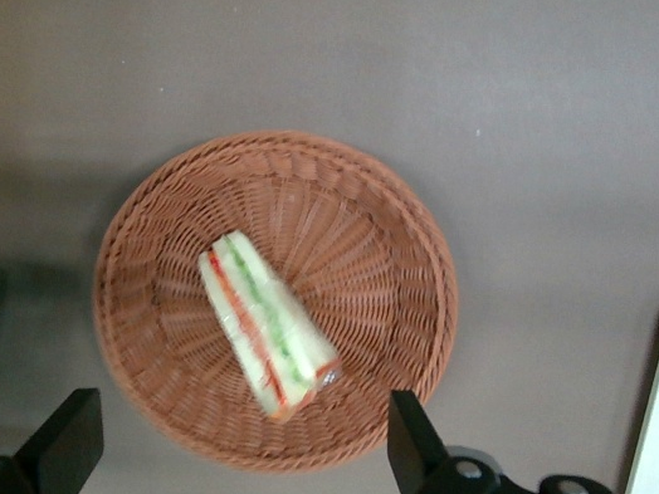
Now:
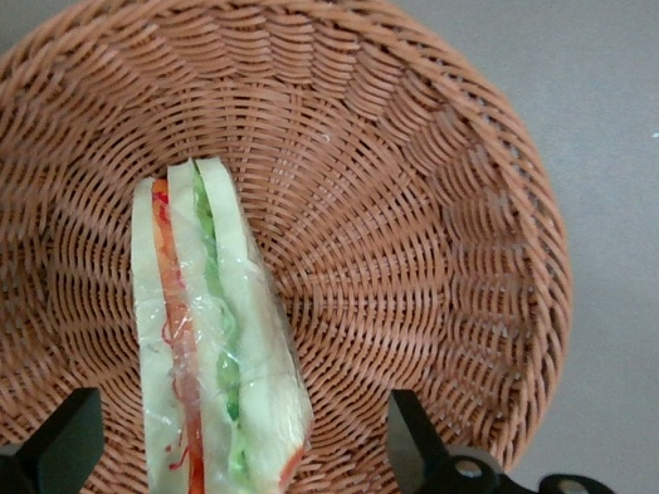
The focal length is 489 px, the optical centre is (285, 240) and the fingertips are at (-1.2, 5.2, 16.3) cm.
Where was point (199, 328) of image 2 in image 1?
[257, 320]
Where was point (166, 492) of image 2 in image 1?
[266, 397]
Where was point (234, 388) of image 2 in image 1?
[282, 342]
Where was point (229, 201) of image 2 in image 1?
[251, 252]
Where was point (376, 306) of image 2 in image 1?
[352, 280]
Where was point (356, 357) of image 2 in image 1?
[351, 313]
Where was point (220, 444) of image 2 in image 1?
[284, 369]
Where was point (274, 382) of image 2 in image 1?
[301, 333]
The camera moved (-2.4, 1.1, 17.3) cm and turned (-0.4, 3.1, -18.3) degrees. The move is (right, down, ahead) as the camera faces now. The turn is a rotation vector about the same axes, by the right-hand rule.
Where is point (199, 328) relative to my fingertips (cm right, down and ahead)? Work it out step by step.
Same point in image 1: (257, 320)
Lens distortion: small
With the camera's turn undone = (257, 320) rotated by (0.4, -3.1, 18.3) degrees = (208, 300)
Shift in y = 300 - 328 = -28 px
Pixels from centre = 300 - 240 = 60 px
Depth = (focal length · move down - pixels from centre · move ahead) / shift = (489 · 1.1 - 60 · 17.3) / (-28) = (537.9 - 1038) / (-28) = -500.1 / (-28) = 17.9 cm
Right of the camera = (x - centre x) · depth / focal length = (199 - 285) · 17.9 / 489 = -3.1 cm
Down from the camera = (y - centre y) · depth / focal length = (328 - 240) · 17.9 / 489 = 3.2 cm
Offset = (right, down, depth) - fingertips = (-3.1, 3.2, 17.9) - (-1.2, 5.2, 16.3) = (-1.9, -2.0, 1.6) cm
Would closing now pinch that exact spot? no
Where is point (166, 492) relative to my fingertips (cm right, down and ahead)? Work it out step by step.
Same point in image 1: (266, 397)
Lens distortion: small
With the camera's turn undone = (266, 397) rotated by (0.4, -3.1, 18.3) degrees = (192, 376)
Shift in y = 376 - 492 = -116 px
Pixels from centre = 376 - 240 = 136 px
Depth = (focal length · move down - pixels from centre · move ahead) / shift = (489 · 1.1 - 136 · 17.3) / (-116) = (537.9 - 2352.8) / (-116) = -1814.9 / (-116) = 15.6 cm
Right of the camera = (x - centre x) · depth / focal length = (166 - 285) · 15.6 / 489 = -3.8 cm
Down from the camera = (y - centre y) · depth / focal length = (492 - 240) · 15.6 / 489 = 8.0 cm
Offset = (right, down, depth) - fingertips = (-3.8, 8.0, 15.6) - (-1.2, 5.2, 16.3) = (-2.6, 2.8, -0.7) cm
Would closing now pinch that exact spot? no
